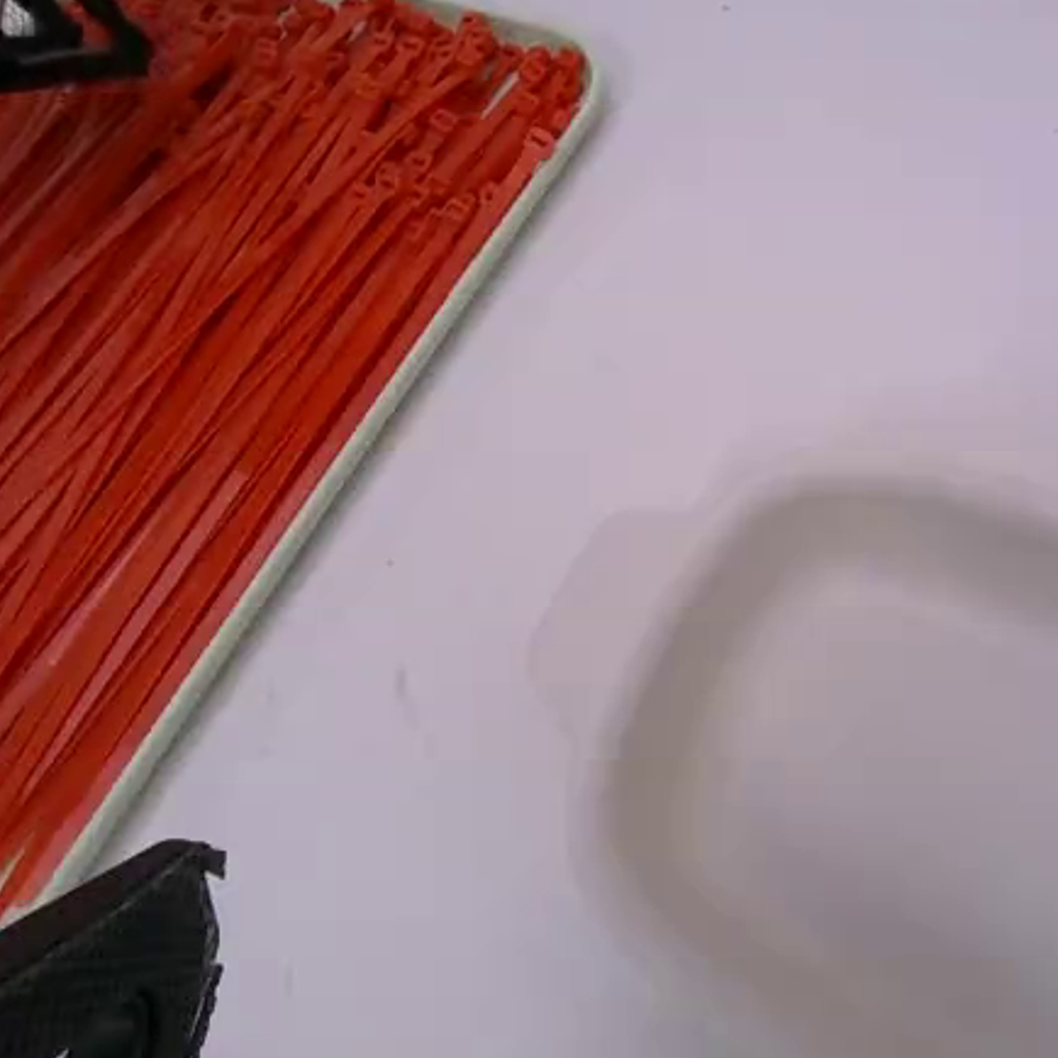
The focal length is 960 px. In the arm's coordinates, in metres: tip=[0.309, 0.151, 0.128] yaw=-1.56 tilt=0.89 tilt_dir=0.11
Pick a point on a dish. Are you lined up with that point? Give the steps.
Dish: pixel (988, 773)
Going straight down, the gripper lands at: (762, 941)
Error right in the picture: about 0.059 m
Error up in the picture: about 0.039 m
Picture right, in the arm's axes = (cos(yaw), sin(yaw)) = (cos(-1.56), sin(-1.56)) = (0.011, -1.000)
Picture up, in the arm's axes = (-sin(yaw), cos(yaw)) = (1.000, 0.011)
Move = error right * picture right + error up * picture up = 0.059 * (0.011, -1.000) + 0.039 * (1.000, 0.011) = (0.040, -0.059) m
New position = tip + move = (0.309, 0.151) + (0.040, -0.059) = (0.349, 0.092) m
Distance to move = sqrt(0.040^2 + (-0.059)^2) = 0.071 m
Lined up (within 0.02 m)? 0.071 >= 0.02, so no
